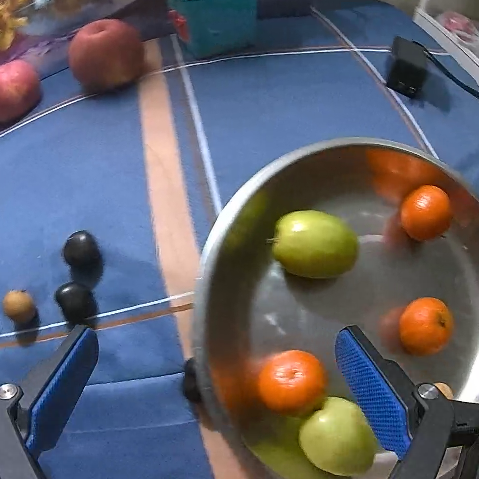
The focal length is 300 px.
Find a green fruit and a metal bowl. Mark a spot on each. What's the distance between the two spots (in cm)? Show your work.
Green fruit: pixel (315, 245), depth: about 15.5 cm
Metal bowl: pixel (252, 311), depth: about 17.8 cm
Offset in the image plane: about 5.1 cm
Depth offset = 17.8 - 15.5 = 2.3 cm
Distance = sqrt(offset in the image plane^2 + depth offset^2) = sqrt(5.1^2 + 2.3^2) = 5.6 cm
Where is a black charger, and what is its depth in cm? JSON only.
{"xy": [407, 72], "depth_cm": 21.3}
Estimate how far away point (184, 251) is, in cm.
19.6
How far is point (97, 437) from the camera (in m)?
0.157
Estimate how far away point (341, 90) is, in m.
0.241
